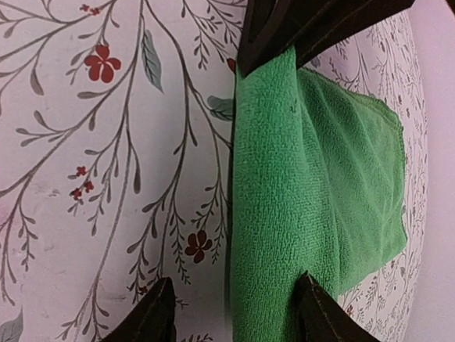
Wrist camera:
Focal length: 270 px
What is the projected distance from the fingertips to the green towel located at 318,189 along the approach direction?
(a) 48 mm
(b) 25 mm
b
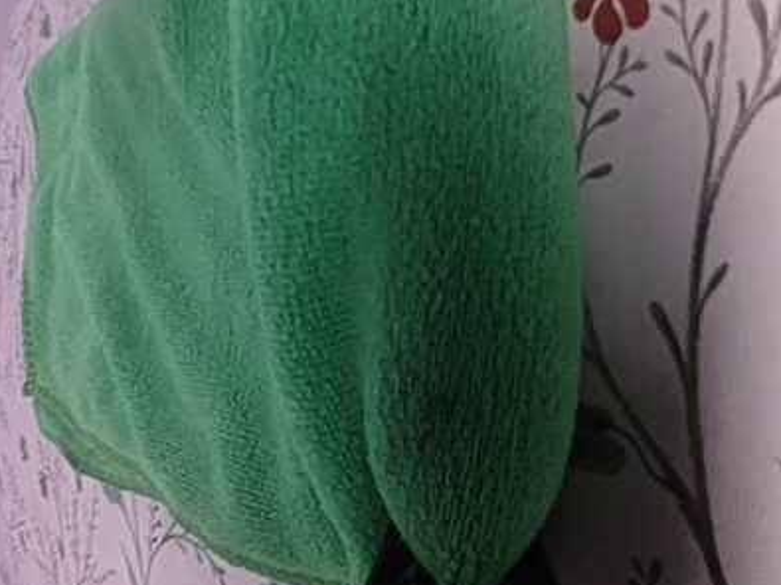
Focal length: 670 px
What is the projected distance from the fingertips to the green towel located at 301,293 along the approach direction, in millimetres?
7 mm
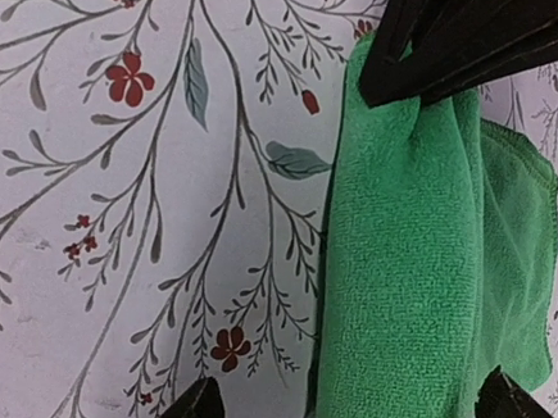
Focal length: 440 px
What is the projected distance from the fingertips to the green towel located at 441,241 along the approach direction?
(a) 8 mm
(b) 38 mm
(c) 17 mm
b
